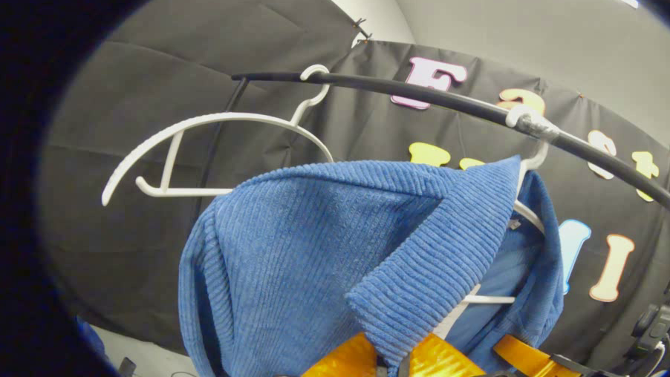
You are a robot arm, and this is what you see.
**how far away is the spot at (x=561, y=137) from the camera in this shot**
5.1 inches.

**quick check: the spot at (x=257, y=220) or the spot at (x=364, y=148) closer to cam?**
The spot at (x=257, y=220).

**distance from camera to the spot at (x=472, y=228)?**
3.9 inches.

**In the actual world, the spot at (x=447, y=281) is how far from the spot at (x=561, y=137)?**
7.0 inches.

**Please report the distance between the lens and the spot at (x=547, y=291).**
5.1 inches.

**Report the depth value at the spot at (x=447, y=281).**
3.5 inches.

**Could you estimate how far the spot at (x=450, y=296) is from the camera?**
3.4 inches.

